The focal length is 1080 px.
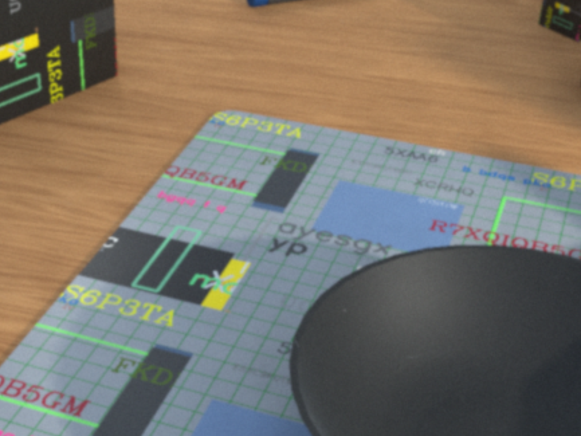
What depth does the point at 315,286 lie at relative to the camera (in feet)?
1.709

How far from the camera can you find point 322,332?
0.433 m

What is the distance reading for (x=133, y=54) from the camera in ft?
2.421

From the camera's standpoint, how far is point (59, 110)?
2.181 feet

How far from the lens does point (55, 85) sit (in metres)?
0.668

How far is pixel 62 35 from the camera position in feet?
2.155

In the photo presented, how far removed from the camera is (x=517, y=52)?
76.3cm
